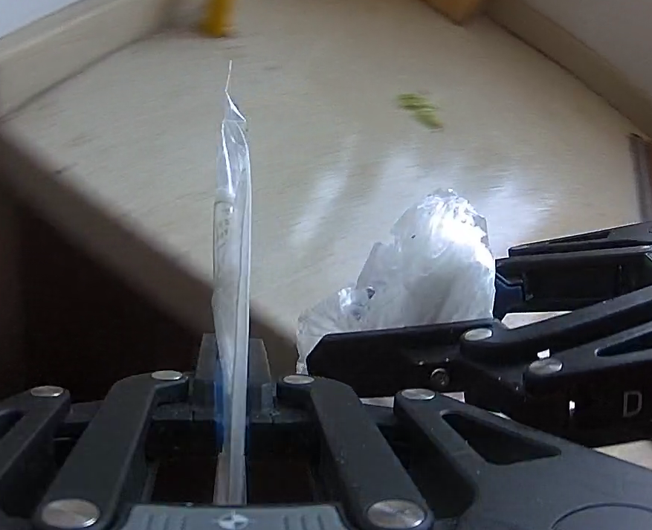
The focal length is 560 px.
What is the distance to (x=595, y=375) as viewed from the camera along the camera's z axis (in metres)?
0.110

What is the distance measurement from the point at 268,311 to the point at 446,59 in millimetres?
344

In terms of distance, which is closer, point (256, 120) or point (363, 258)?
point (363, 258)

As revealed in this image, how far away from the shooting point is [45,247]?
35.0 cm

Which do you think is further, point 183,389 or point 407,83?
point 407,83

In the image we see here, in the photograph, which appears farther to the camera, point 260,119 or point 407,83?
point 407,83

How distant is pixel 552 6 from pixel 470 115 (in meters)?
0.295

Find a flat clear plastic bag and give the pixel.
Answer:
[233, 226]

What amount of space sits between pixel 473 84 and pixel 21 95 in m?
0.377

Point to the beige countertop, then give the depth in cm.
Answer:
[339,122], 36.0 cm

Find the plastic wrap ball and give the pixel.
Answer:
(421, 270)

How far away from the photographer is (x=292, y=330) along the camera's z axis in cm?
25.3

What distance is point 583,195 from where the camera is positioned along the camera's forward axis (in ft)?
1.418

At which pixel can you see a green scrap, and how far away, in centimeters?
(421, 108), 41.1 centimeters

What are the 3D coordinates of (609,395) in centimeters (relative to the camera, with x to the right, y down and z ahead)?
(6.4, 3.0, 11.1)

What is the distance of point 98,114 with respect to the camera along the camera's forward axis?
0.285m

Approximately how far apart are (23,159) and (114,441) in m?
0.244

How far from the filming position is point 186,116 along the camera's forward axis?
0.309 metres

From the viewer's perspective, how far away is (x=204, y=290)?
257 millimetres

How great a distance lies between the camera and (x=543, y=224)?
15.03 inches

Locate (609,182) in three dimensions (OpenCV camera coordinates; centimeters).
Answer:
(26.9, -7.0, 47.0)
